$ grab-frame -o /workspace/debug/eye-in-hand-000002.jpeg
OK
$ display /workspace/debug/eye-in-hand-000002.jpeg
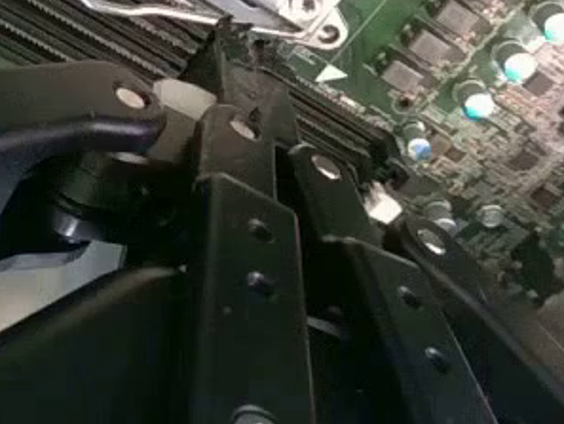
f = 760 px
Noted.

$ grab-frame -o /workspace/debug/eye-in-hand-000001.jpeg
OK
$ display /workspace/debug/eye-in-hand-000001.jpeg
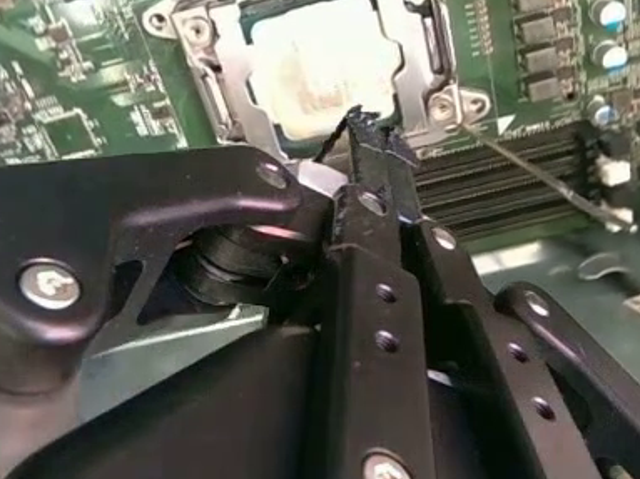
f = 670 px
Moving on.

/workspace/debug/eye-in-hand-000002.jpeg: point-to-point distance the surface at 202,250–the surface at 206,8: 5 inches.
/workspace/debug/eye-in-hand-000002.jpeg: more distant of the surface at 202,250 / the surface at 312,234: The surface at 312,234.
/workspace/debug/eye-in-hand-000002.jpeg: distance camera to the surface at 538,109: 9 inches.
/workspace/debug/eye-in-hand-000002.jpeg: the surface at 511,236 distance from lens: 10 inches.
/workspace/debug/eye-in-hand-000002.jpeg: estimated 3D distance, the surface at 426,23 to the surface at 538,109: 2 inches.
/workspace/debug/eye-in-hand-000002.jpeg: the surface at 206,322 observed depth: 3 inches.
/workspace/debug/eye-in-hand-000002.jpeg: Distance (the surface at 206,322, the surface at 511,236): 8 inches.
